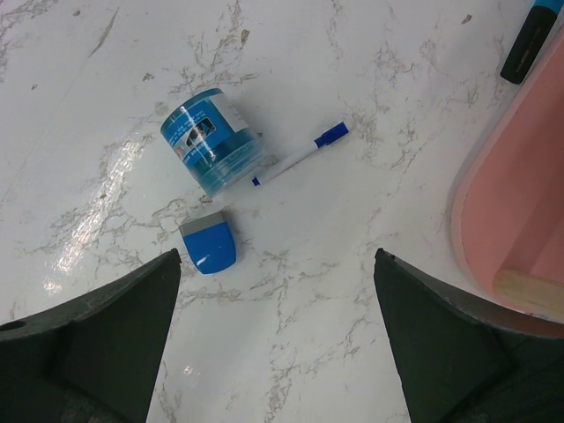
Q: Give an estimate of the distance between the spot at (104, 336) and the spot at (471, 33). Measure in millimetres.
A: 422
Q: how far past the spot at (104, 336) is the spot at (471, 33), depth-wise
Measure in millimetres.
A: 267
Q: The spot at (367, 266) — depth? Measure in millimetres.
A: 353
Q: What's the distance to the spot at (334, 270) from the camera position? Measure in millimetres.
A: 350
